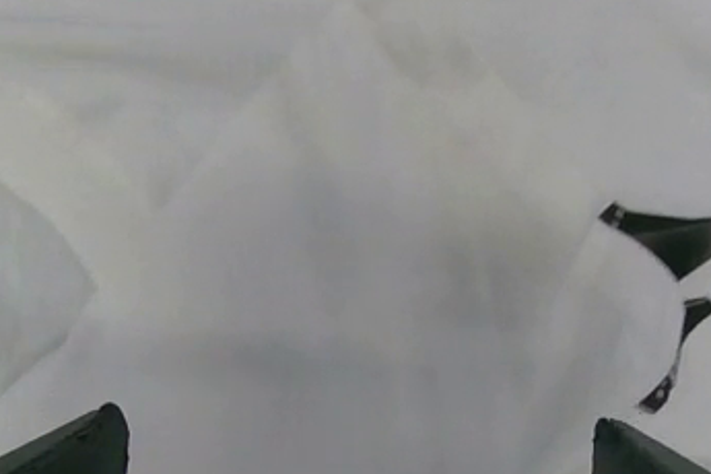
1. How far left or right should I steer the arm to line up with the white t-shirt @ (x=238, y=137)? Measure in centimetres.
4.1 cm to the left
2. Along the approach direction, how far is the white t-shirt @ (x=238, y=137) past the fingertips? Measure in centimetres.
approx. 12.0 cm
